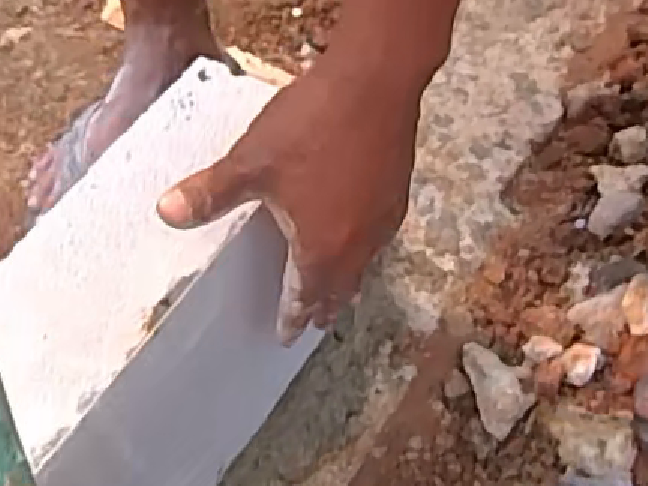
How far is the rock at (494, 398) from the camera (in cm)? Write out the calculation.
Edge pixels: (470, 342), (503, 441)
Actual span ≈ 7.3 cm
Span in pixels = √((503 - 470)² + (441 - 342)²) = 104 px
Focal length ≈ 870 px
Depth = focal length × actual span / span in pixels = 870 × 7.3 / 104 = 61.1 cm
